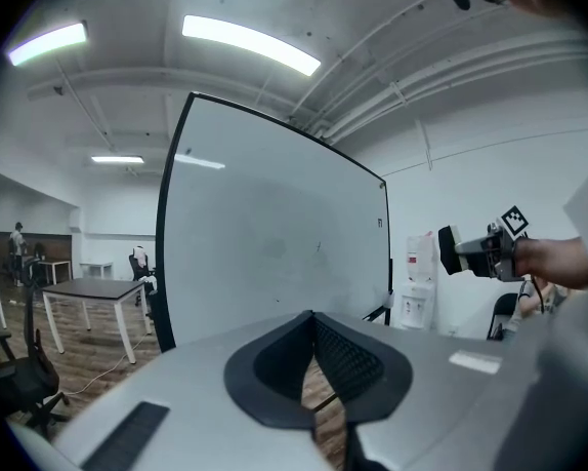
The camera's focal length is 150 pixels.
<question>How far is pixel (379, 295) from me, looking through this camera? Answer in a sentence.</question>
<answer>From where the picture was taken, pixel (379, 295) is about 89.0 centimetres away.</answer>
<question>Compare the depth of pixel (177, 303) and the board seen at (276, 240). Which is farther? Answer in a sentence.</question>
<answer>Out of pixel (177, 303) and the board seen at (276, 240), the one further from the camera is the board seen at (276, 240).</answer>
<question>Which one is less deep in the scene, pixel (292, 154) or pixel (384, 283)? Answer in a sentence.</question>
<answer>The nearer to the camera, of pixel (292, 154) and pixel (384, 283), is pixel (292, 154).</answer>
<question>I'd like to know how much farther pixel (378, 106) is than pixel (321, 310) from where the camera is. Answer in a sentence.</question>
<answer>The depth offset of pixel (378, 106) relative to pixel (321, 310) is 75.9 centimetres.</answer>
<question>Compute the depth of pixel (361, 318) in camera coordinates. Answer in a sentence.</question>
<answer>Pixel (361, 318) has a depth from the camera of 75.9 centimetres.</answer>
